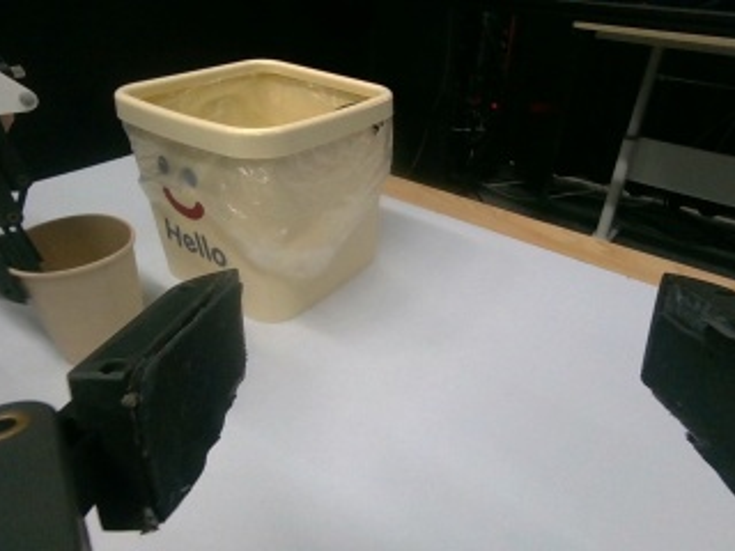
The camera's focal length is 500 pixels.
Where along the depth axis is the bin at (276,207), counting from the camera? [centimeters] The camera is 32.1 centimeters from the bin at (276,207).
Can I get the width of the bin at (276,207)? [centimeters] About 18.0 centimeters.
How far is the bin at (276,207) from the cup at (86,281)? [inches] About 4.6 inches.
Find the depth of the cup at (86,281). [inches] Roughly 11.3 inches from the viewpoint.
